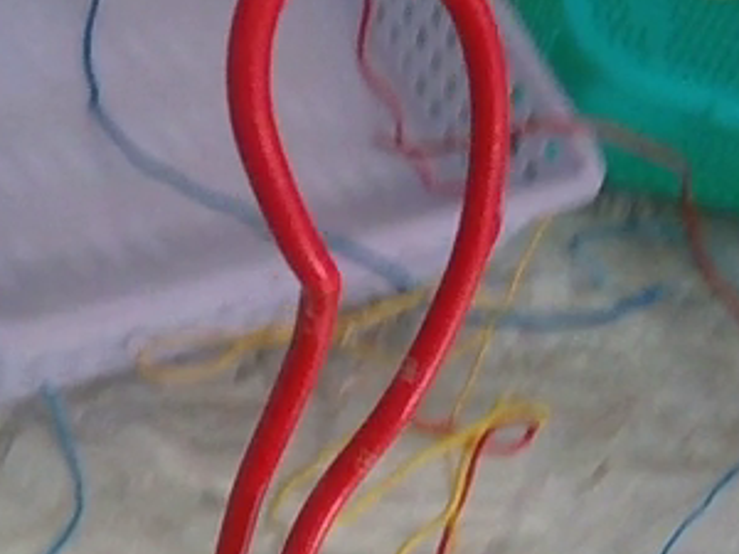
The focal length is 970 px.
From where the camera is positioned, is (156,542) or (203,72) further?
(203,72)

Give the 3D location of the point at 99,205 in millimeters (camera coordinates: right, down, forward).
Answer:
(-113, -30, 398)

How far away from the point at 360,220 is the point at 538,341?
0.321 ft

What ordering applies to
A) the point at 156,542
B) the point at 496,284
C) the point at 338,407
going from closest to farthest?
the point at 156,542 → the point at 338,407 → the point at 496,284

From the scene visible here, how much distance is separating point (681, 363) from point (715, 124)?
119 millimetres

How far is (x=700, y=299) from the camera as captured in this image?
1.650 ft

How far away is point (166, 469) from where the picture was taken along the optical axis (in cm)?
35.7

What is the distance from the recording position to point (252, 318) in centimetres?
36.6

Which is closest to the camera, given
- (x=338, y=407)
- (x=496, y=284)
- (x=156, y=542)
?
(x=156, y=542)

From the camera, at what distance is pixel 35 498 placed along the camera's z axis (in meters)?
0.33

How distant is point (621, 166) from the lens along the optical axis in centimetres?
47.9

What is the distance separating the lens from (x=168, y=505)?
350 millimetres

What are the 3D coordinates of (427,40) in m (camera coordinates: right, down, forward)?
(0.025, -0.109, 0.463)

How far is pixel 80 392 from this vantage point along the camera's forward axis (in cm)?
35.8

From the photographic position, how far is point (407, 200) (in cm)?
46.1

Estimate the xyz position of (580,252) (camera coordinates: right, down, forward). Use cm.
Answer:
(10.1, -1.1, 48.8)

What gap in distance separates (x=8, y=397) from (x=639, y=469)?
27.2 cm

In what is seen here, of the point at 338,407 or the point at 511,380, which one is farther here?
the point at 511,380

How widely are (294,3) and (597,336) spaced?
0.723 feet

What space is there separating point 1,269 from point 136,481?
10.0 centimetres

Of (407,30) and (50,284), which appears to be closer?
(50,284)

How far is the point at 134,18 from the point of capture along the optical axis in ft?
1.49

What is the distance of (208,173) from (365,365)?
10.9 cm
